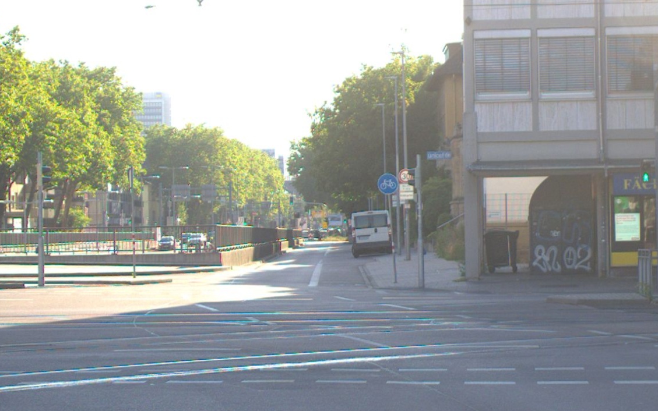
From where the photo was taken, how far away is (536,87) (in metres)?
55.0

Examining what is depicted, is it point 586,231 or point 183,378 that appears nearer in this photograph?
point 183,378

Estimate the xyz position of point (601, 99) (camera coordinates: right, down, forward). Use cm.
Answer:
(747, -288, 5481)

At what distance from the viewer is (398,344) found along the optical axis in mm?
24735

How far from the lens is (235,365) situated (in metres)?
21.3

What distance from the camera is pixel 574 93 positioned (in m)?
54.9

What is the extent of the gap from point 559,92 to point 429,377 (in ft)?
119

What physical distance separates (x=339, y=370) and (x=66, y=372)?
9.25 feet

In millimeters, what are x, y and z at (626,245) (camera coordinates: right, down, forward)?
(8136, 1084, 54654)

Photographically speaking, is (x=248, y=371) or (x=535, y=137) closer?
(x=248, y=371)

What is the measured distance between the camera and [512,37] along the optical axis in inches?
2166

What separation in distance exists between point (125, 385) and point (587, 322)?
11956 millimetres

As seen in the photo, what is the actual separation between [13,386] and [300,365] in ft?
11.8

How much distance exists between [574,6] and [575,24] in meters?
0.52

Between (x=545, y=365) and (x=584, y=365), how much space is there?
41cm

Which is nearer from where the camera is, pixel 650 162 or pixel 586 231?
pixel 650 162

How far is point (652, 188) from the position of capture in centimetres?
5310

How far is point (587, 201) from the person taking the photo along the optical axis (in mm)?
58082

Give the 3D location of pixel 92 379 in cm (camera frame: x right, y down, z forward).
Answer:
(-233, 170, 1960)

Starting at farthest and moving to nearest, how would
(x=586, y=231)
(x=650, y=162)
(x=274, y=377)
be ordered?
(x=586, y=231) → (x=650, y=162) → (x=274, y=377)

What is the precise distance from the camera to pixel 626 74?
54774 millimetres

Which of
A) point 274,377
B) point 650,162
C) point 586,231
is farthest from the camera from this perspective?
point 586,231

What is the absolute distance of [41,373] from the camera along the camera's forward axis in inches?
818
